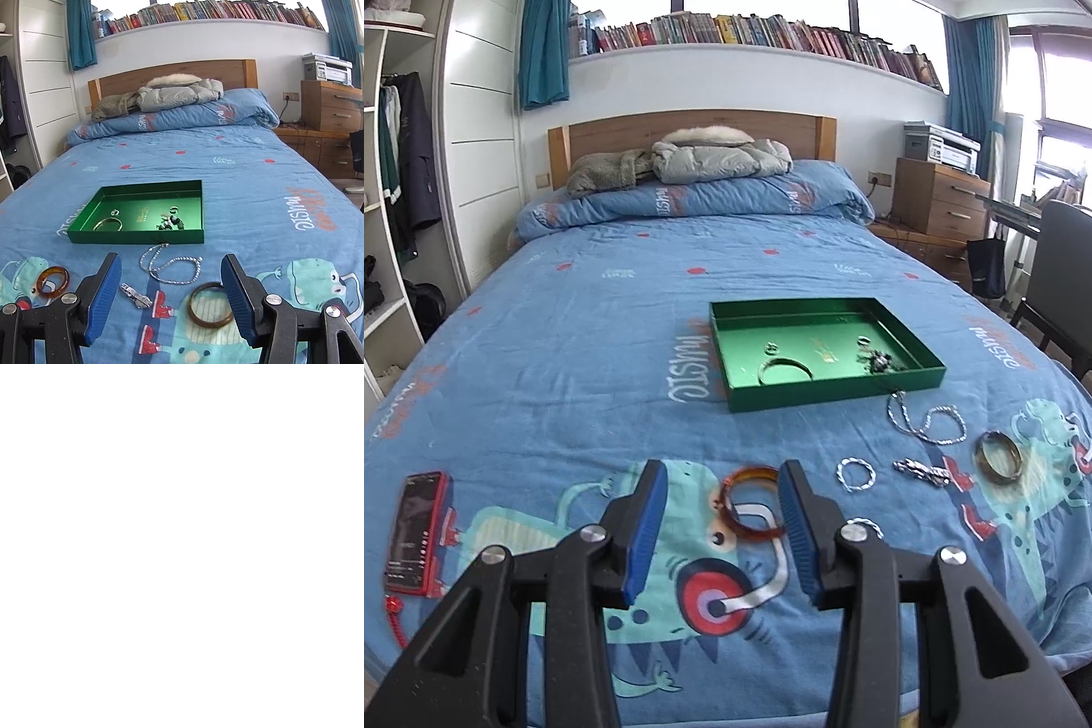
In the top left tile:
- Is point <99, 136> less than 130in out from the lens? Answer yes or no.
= yes
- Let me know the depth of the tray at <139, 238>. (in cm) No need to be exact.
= 40
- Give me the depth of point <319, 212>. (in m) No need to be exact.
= 0.44
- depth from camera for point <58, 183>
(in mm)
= 803
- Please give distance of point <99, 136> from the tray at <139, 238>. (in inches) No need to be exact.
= 51
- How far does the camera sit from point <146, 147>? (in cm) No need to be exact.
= 110
